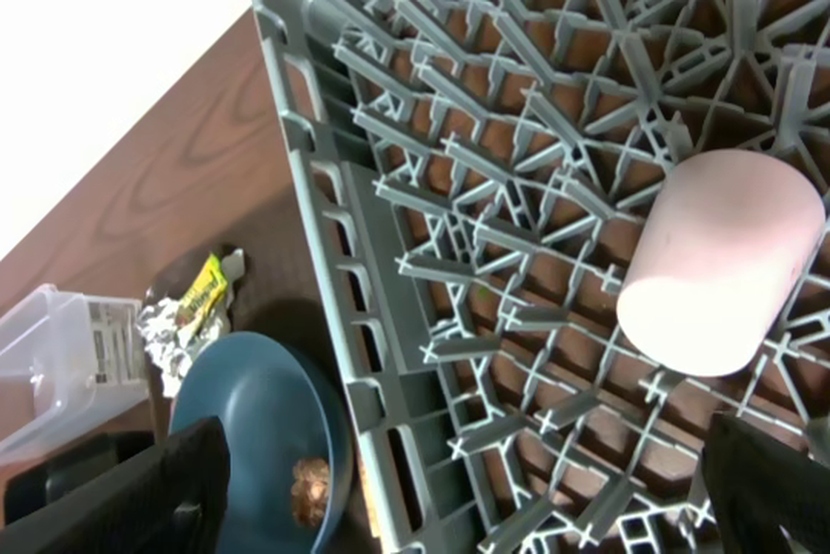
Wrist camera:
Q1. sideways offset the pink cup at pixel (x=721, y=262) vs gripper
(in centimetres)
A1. Right 9.8 cm

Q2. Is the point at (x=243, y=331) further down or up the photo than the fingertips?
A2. Up

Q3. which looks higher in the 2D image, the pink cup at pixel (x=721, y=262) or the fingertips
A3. The pink cup at pixel (x=721, y=262)

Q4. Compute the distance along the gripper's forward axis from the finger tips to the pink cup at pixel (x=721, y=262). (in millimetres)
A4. Around 110 mm

